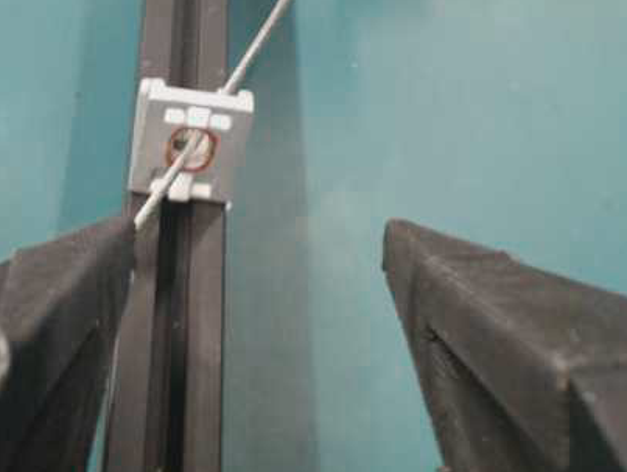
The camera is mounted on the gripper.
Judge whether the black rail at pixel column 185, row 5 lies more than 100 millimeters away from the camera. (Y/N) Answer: Y
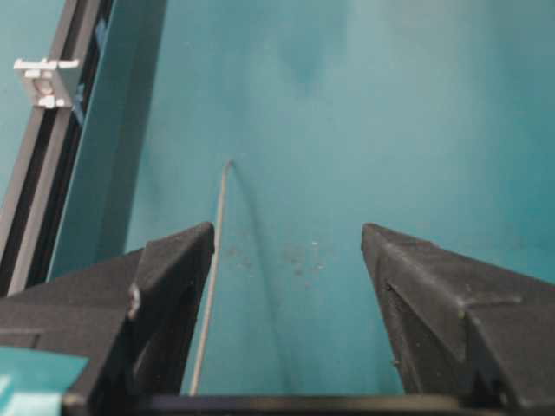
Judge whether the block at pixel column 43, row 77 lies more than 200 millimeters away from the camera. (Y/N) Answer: Y
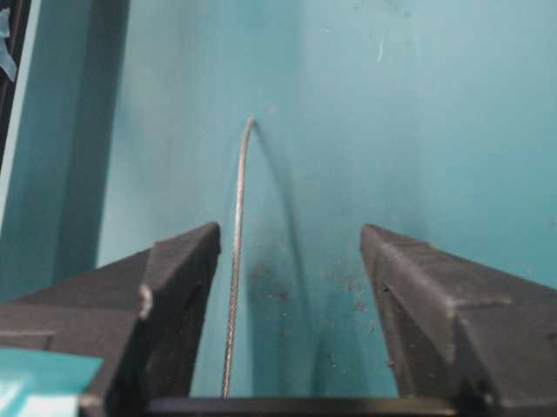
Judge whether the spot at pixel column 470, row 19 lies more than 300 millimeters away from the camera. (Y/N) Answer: N
